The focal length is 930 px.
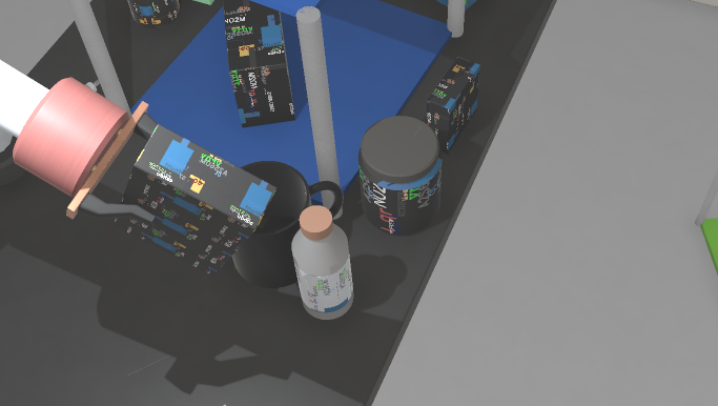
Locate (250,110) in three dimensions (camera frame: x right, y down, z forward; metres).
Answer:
(-0.124, -0.105, 1.069)

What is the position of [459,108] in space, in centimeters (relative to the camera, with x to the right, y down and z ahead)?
(11.2, -10.5, 103.3)

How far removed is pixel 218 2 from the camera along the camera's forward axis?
4.033 ft

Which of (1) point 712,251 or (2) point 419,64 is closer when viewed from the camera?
(2) point 419,64

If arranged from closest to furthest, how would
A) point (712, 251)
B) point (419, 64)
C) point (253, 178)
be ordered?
1. point (253, 178)
2. point (419, 64)
3. point (712, 251)

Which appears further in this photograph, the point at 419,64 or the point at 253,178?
the point at 419,64

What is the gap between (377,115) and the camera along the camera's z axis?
109.3 cm

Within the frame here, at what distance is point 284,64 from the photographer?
3.334 feet

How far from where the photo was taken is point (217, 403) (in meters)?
0.904

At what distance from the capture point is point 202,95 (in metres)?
1.124

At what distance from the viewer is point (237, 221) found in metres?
0.641

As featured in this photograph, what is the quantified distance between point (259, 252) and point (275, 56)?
0.235 metres

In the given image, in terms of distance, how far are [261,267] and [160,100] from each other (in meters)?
0.296

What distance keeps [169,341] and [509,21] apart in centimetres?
58.4

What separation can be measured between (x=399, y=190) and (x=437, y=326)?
3.342 ft

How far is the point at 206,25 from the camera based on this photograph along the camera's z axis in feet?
3.914

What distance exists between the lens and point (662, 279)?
194.5cm
